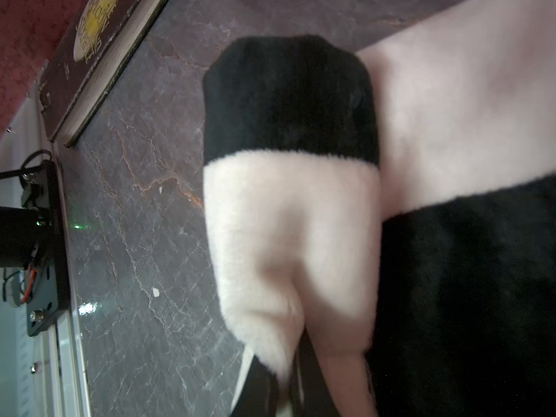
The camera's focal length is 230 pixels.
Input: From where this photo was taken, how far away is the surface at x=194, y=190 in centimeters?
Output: 19.4
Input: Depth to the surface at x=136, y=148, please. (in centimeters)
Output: 24.3
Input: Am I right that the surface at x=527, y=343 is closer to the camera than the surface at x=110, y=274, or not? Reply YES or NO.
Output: YES
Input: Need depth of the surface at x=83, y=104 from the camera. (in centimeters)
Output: 28.8
